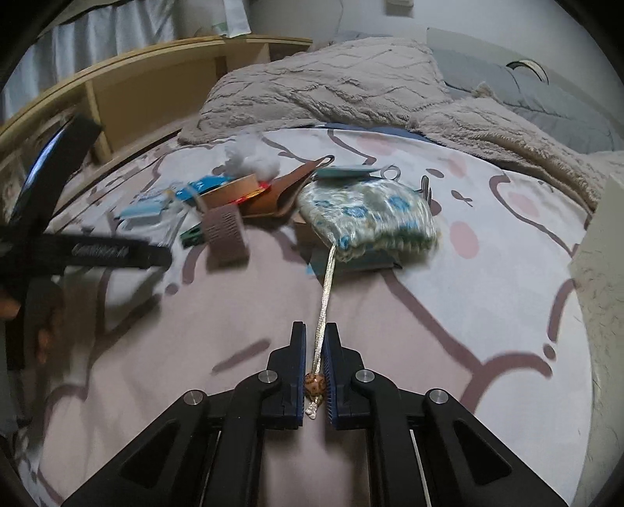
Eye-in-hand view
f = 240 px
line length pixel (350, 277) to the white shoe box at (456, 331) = not found
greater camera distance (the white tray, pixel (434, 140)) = no white tray visible
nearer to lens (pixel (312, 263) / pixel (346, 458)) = pixel (346, 458)
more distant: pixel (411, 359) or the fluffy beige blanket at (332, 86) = the fluffy beige blanket at (332, 86)
